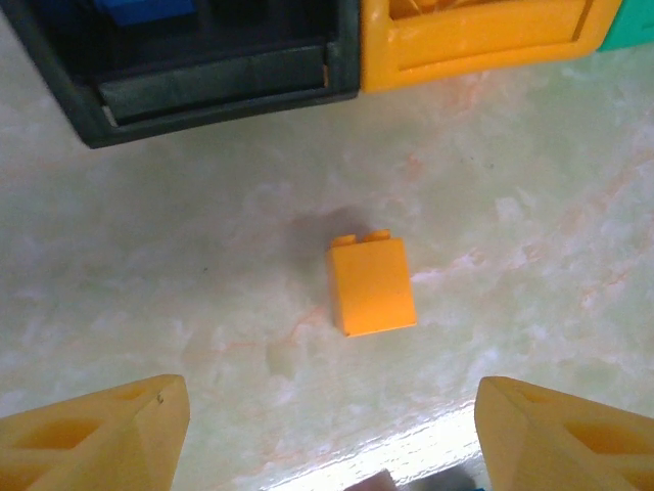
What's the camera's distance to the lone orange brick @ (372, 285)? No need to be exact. 17 centimetres
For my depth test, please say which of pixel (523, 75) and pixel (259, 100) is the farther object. pixel (523, 75)
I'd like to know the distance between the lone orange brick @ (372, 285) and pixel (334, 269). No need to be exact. 2 centimetres
